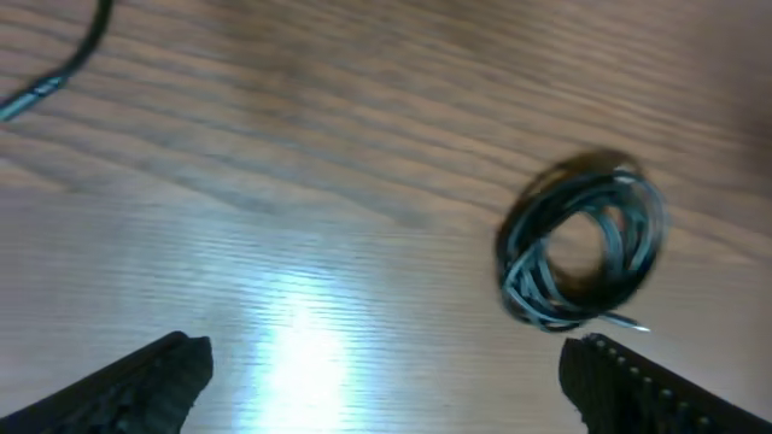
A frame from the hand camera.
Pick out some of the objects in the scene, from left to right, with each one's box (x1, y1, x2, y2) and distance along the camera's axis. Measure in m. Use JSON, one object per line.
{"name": "black cable", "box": [0, 0, 113, 122], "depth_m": 0.164}
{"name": "coiled black cable", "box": [497, 151, 666, 332], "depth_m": 0.230}

